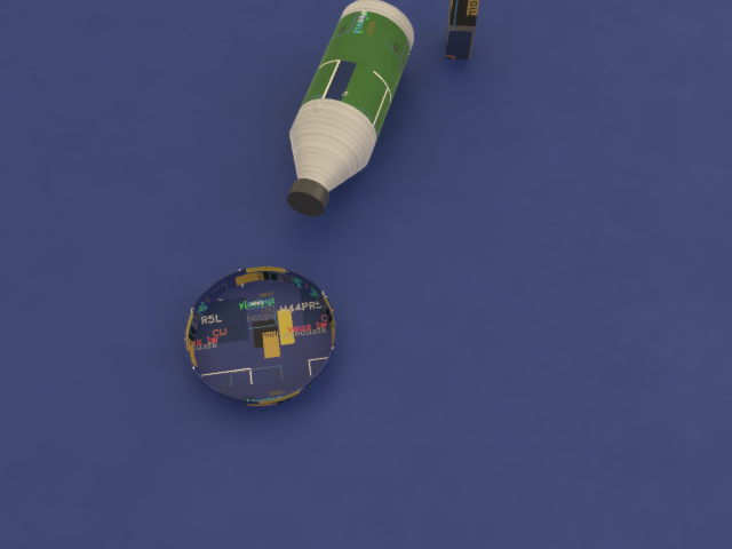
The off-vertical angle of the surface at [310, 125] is 53 deg.
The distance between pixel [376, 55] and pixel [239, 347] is 258 millimeters.
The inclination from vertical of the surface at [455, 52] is 0 deg.
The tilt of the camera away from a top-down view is 30 deg.
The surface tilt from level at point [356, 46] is 3 deg.
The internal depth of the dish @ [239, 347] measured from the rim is 15 millimeters.
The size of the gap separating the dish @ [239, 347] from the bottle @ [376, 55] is 49 millimeters.
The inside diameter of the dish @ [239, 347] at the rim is 106 millimeters.
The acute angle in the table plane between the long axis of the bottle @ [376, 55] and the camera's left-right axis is 73 deg.
